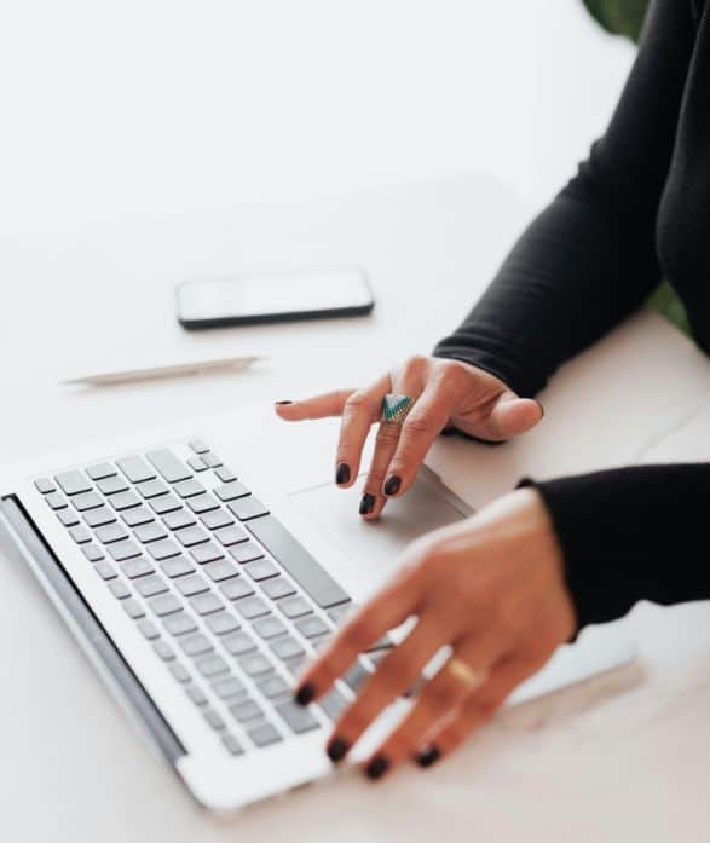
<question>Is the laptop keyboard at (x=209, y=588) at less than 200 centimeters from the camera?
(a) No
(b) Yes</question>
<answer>(b) Yes</answer>
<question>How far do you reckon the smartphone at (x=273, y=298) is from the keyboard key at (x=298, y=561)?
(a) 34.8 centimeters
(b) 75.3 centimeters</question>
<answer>(a) 34.8 centimeters</answer>
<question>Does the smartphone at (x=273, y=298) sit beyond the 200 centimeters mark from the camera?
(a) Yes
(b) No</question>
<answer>(b) No</answer>
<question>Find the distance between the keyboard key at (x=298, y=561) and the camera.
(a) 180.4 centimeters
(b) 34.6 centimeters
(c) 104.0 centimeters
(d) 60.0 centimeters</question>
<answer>(c) 104.0 centimeters</answer>
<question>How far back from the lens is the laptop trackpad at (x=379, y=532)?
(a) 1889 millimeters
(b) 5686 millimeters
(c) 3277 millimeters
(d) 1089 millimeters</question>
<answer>(d) 1089 millimeters</answer>
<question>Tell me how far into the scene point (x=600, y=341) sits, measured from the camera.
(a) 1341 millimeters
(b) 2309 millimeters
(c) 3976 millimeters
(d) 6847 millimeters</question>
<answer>(a) 1341 millimeters</answer>
